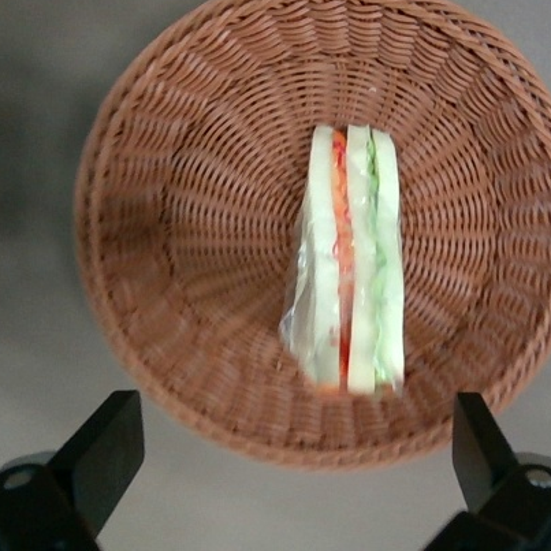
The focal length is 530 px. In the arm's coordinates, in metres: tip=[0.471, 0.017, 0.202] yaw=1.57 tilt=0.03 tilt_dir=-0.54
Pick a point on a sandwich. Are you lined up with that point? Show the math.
Sandwich: pixel (342, 326)
Going straight down, the gripper lands at: (317, 300)
Offset right in the picture ≈ 0.012 m
Offset up in the picture ≈ -0.012 m
Picture right, in the arm's axes = (cos(yaw), sin(yaw)) = (cos(1.57), sin(1.57)) = (0.001, 1.000)
Picture up, in the arm's axes = (-sin(yaw), cos(yaw)) = (-1.000, 0.001)
Move = offset right × picture right + offset up × picture up = 0.012 × (0.001, 1.000) + (-0.012) × (-1.000, 0.001) = (0.012, 0.012) m
Target = tip + move = (0.471, 0.017) + (0.012, 0.012) = (0.483, 0.029) m
Length of the move = √(0.012² + 0.012²) = 0.017 m
Lined up (within 0.02 m)? 0.017 < 0.02, so yes
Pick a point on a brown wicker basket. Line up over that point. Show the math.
Brown wicker basket: pixel (190, 187)
Going straight down, the gripper lands at: (317, 300)
Offset right in the picture ≈ -0.085 m
Offset up in the picture ≈ 0.045 m
Picture right, in the arm's axes = (cos(yaw), sin(yaw)) = (cos(1.57), sin(1.57)) = (0.001, 1.000)
Picture up, in the arm's axes = (-sin(yaw), cos(yaw)) = (-1.000, 0.001)
Move = offset right × picture right + offset up × picture up = -0.085 × (0.001, 1.000) + 0.045 × (-1.000, 0.001) = (-0.045, -0.085) m
Target = tip + move = (0.471, 0.017) + (-0.045, -0.085) = (0.426, -0.068) m
Length of the move = √((-0.045)² + (-0.085)²) = 0.096 m
Lined up already (within 0.02 m)? 0.096 ≥ 0.02, so no
